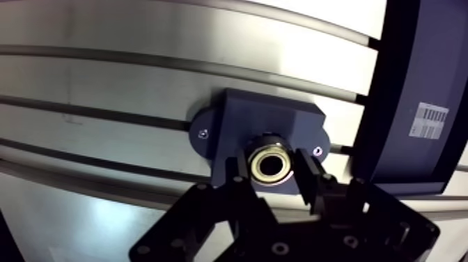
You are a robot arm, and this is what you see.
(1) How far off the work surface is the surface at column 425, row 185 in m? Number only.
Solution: 0.027
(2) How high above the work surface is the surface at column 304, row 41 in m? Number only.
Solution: 0.000
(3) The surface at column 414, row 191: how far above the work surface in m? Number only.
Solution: 0.028
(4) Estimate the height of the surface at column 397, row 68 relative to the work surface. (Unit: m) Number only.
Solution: 0.020
